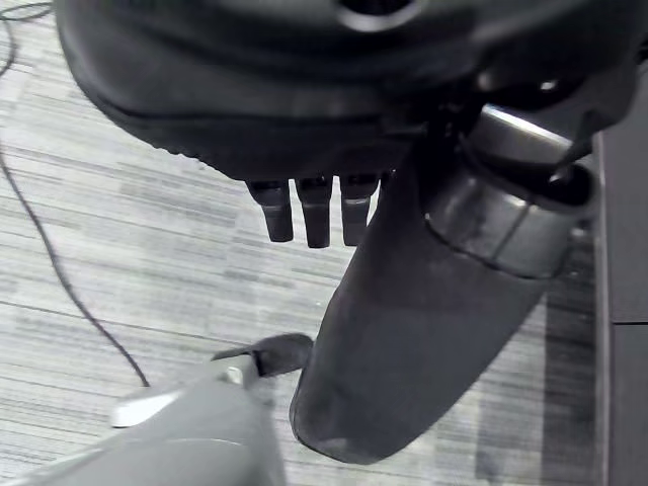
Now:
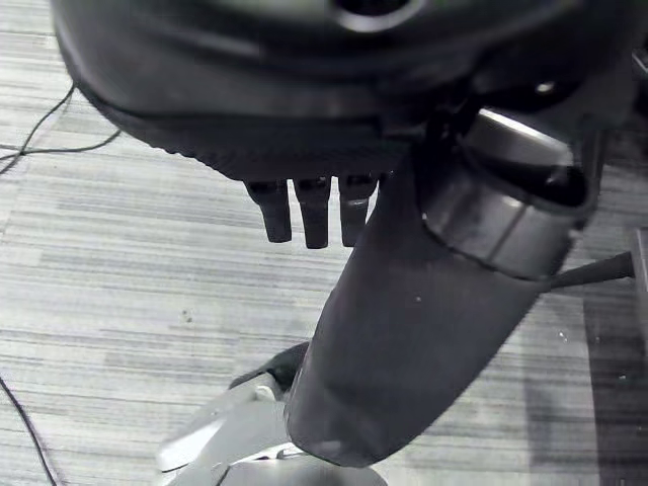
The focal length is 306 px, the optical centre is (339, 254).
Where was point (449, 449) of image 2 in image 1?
hidden
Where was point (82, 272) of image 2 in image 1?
hidden
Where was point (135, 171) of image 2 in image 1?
hidden
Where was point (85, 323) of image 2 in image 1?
[106, 153]
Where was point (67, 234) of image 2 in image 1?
hidden
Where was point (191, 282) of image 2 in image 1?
hidden
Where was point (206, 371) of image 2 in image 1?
[213, 214]
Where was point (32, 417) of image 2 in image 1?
[44, 224]
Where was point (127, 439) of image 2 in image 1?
[134, 257]
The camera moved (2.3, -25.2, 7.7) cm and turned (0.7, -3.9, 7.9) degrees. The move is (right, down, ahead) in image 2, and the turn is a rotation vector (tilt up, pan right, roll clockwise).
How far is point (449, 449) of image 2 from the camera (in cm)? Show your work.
In image 1: hidden, so can't triangulate
Depth ≈ 58.0 cm
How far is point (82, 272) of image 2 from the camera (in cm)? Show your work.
In image 1: hidden, so can't triangulate
Depth ≈ 57.2 cm
